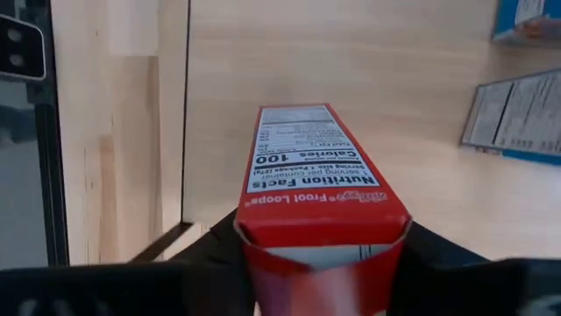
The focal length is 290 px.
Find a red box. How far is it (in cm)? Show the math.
Position in the image: (322, 224)
Endpoints: (238, 210), (406, 210)
Size in pixels = 406 − 238 = 168 px
Physical size ≈ 4.0 cm
Depth = focal length × physical size ÷ size in pixels = 290 × 4.0 ÷ 168 = 6.9 cm
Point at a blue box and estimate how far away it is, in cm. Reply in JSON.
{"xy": [513, 125], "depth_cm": 14.2}
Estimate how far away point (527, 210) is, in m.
0.191
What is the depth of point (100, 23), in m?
0.242
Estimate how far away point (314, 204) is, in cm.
7.1
